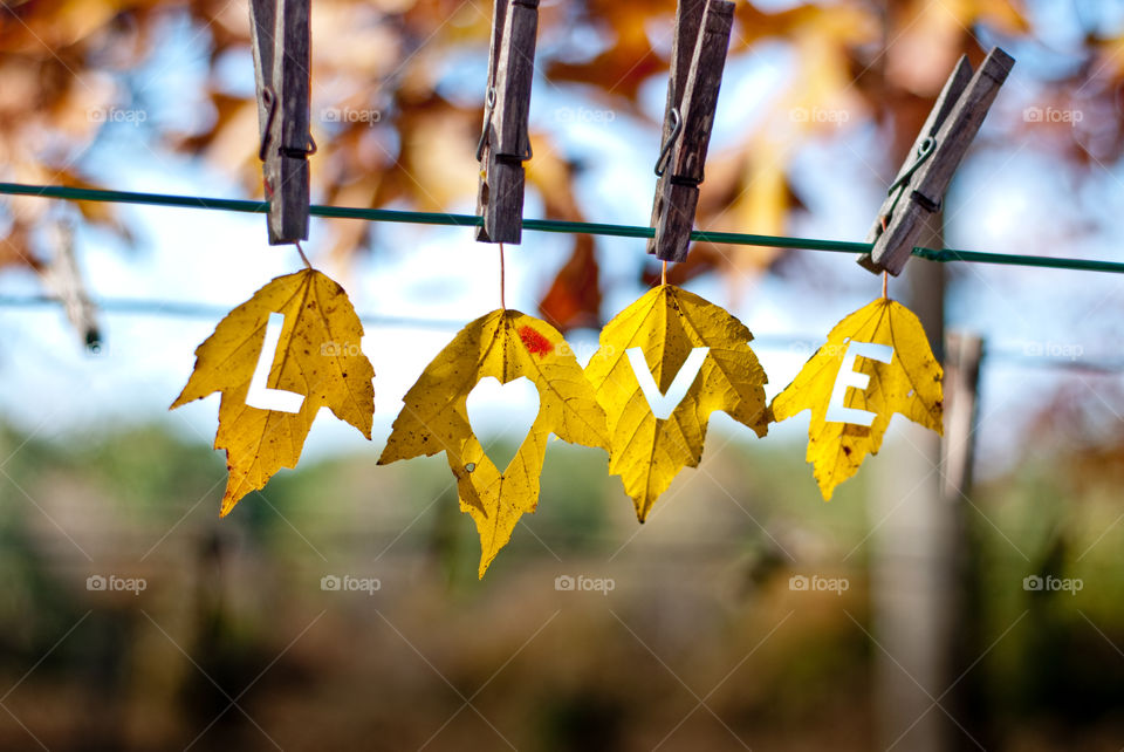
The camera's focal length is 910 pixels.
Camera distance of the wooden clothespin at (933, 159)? I'd say 11.2 in.
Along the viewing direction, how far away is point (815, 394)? About 11.4 in from the camera.
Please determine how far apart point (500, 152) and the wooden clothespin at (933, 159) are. They're about 5.3 in apart.
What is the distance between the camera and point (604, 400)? Close to 10.8 in.
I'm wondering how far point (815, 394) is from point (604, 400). approx 2.8 in
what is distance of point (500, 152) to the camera Depth: 10.2 in.
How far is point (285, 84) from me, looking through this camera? It's roughly 9.7 in from the lens.
